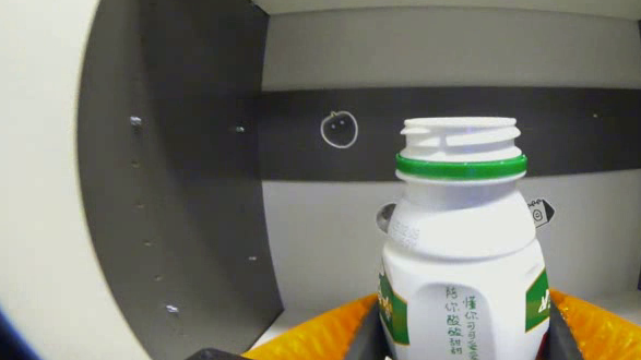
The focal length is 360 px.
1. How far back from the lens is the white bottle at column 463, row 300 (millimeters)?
88 mm
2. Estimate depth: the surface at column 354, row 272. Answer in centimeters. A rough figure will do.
42 cm
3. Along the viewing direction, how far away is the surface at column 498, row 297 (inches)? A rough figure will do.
3 in
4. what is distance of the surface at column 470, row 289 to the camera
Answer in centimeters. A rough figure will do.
9 cm
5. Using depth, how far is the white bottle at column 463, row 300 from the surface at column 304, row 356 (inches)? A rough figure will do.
2 in
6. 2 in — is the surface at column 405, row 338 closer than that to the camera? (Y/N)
N
